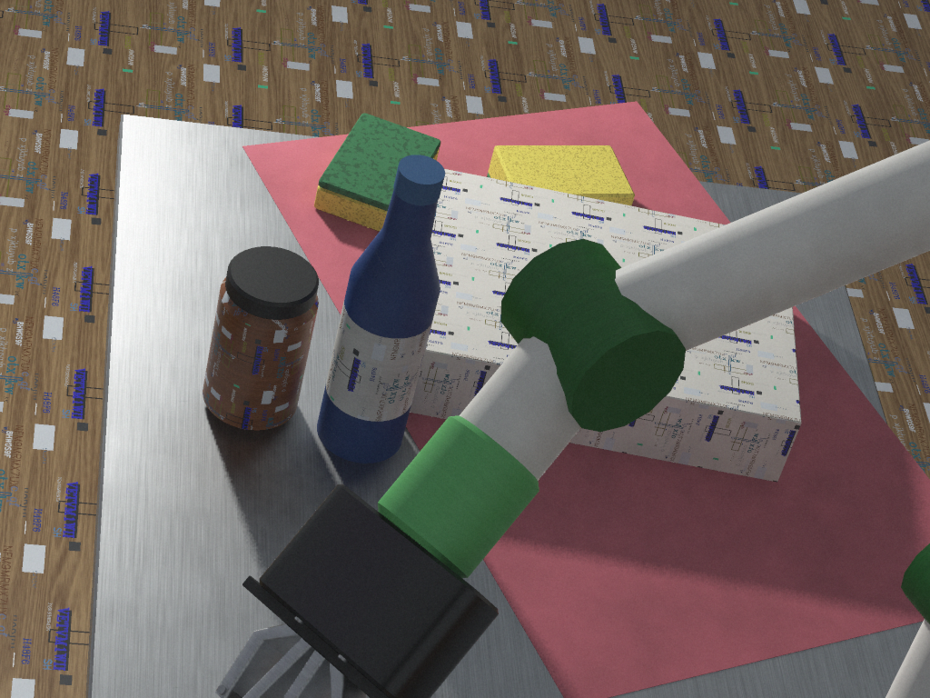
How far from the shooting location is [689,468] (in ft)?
5.383

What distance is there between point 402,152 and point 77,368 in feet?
3.960

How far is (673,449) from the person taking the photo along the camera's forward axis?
1.633 metres

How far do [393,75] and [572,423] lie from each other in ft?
8.213

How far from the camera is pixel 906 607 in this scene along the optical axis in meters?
1.580

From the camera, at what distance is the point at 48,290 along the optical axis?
3013 mm

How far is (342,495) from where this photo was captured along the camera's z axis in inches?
43.11

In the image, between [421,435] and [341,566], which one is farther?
[421,435]

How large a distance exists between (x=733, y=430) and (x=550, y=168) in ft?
1.005

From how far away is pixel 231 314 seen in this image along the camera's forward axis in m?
1.517

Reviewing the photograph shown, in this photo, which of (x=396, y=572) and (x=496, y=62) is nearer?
(x=396, y=572)

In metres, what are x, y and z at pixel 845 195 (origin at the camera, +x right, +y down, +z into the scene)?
(0.175, -0.070, 1.066)

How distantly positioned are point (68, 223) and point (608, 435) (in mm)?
1639

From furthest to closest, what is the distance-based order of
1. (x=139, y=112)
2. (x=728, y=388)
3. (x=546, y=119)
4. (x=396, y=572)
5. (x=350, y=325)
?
1. (x=139, y=112)
2. (x=546, y=119)
3. (x=728, y=388)
4. (x=350, y=325)
5. (x=396, y=572)

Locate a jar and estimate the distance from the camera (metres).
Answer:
(261, 338), 1.518 metres

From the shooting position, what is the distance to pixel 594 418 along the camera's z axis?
1080mm

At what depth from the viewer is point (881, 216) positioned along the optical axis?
1.059m

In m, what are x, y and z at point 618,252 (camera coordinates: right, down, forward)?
(0.113, -0.071, 1.711)
